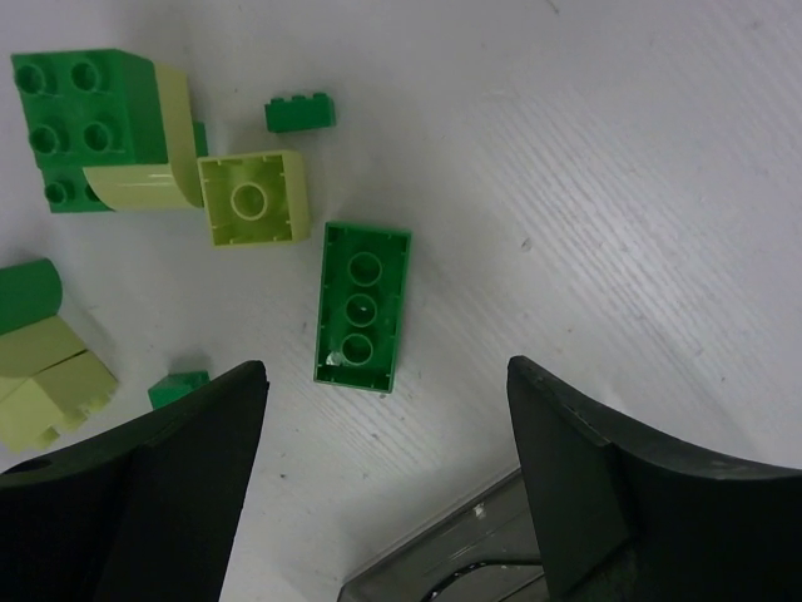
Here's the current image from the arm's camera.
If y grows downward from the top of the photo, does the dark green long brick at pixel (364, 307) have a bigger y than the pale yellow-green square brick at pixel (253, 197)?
yes

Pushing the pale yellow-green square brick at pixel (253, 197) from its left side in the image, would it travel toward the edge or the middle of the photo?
the middle

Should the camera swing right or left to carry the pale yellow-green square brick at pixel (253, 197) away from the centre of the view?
right

